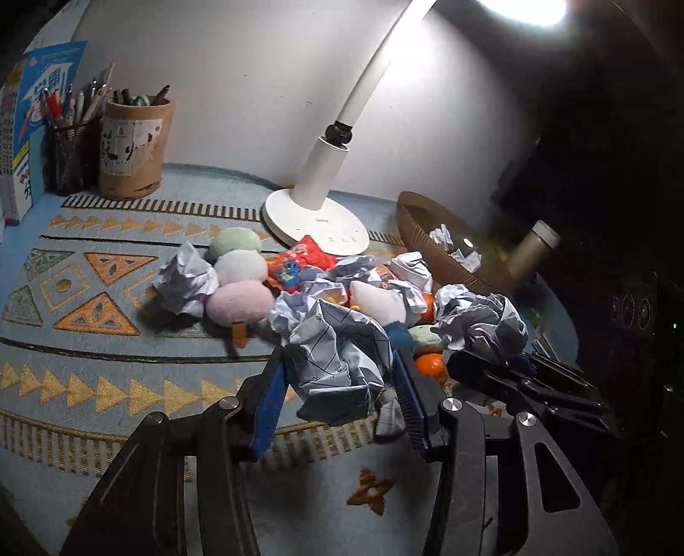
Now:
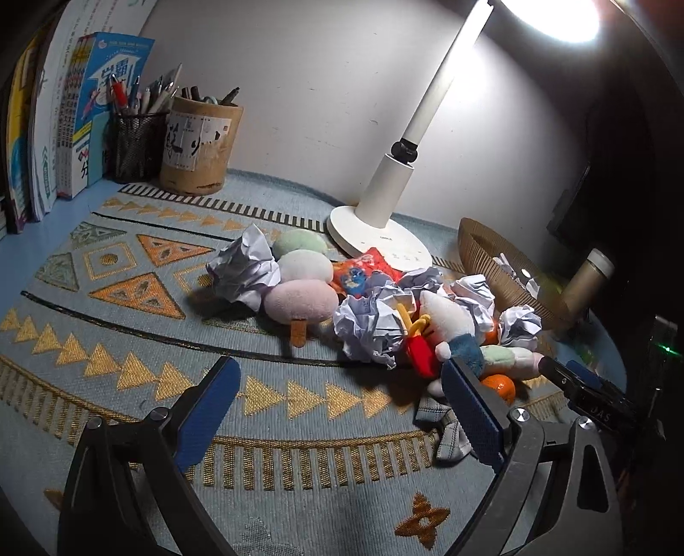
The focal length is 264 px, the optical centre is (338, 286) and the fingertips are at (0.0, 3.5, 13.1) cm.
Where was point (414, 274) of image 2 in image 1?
[346, 263]
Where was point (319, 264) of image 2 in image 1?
[254, 264]
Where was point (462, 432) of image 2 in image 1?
[398, 410]
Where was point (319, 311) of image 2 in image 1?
[256, 312]
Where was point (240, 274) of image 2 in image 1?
[180, 290]
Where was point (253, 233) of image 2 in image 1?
[187, 251]
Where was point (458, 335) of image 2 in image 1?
[387, 323]
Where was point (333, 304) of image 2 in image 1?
[267, 305]
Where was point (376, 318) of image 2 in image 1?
[307, 315]
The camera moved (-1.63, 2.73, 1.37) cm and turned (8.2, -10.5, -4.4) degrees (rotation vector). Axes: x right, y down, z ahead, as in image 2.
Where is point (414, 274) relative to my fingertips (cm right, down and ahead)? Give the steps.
Same point in image 1: (346, 263)
Lens distortion: small
With the camera's turn undone = (346, 263) rotated by (-8.2, 10.5, 4.4) degrees = (396, 303)
Parallax in y = 303 − 274 = 29 px
Pixels from centre = 303 − 286 = 17 px
Depth = (focal length × move down − pixels from centre × move ahead) / parallax = (264 × 2.73 − 17 × 1.37) / 29 = (720.72 − 23.29) / 29 = 697.43 / 29 = 24.0 cm
Right of the camera ≈ 7.1 cm
Down from the camera ≈ -1.1 cm
Offset = (right, down, depth) − fingertips = (7.1, -1.1, 24.0) − (0.0, 3.5, 13.1) = (7.1, -4.6, 10.9) cm
Between the fingers? no
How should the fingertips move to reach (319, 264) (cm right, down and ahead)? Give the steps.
Same point in image 1: (254, 264)
Lens distortion: small
With the camera's turn undone = (254, 264) rotated by (-8.2, 10.5, 4.4) degrees = (305, 298)
Parallax in y = 298 − 264 = 34 px
Pixels from centre = 298 − 286 = 12 px
Depth = (focal length × move down − pixels from centre × move ahead) / parallax = (264 × 2.73 − 12 × 1.37) / 34 = (720.72 − 16.44) / 34 = 704.28 / 34 = 20.7 cm
Right of the camera = (x − centre x) × depth / focal length = (319 − 338) × 20.7 / 264 = -1.5 cm
Down from the camera = (y − centre y) × depth / focal length = (264 − 286) × 20.7 / 264 = -1.7 cm
Offset = (right, down, depth) − fingertips = (-1.5, -1.7, 20.7) − (0.0, 3.5, 13.1) = (-1.5, -5.2, 7.6) cm
Between the fingers? no
